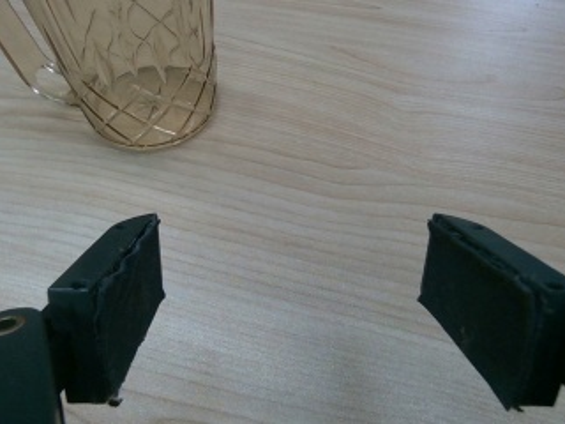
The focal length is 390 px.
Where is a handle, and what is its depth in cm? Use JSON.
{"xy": [11, 29], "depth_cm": 17.9}
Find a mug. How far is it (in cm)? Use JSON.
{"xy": [131, 46], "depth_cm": 15.2}
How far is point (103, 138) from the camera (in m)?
0.197
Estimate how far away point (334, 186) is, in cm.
18.1
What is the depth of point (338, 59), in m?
0.236
